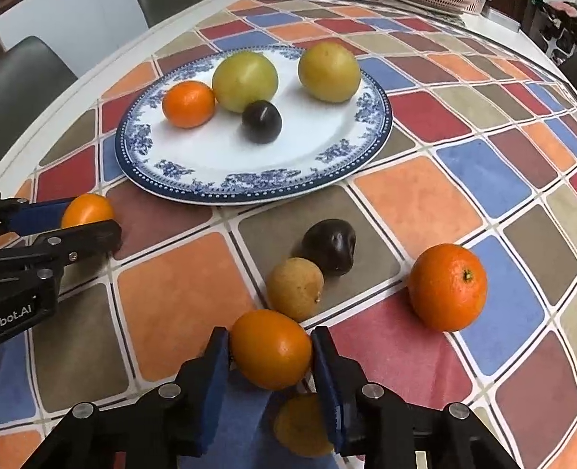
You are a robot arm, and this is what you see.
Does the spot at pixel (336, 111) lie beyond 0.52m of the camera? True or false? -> False.
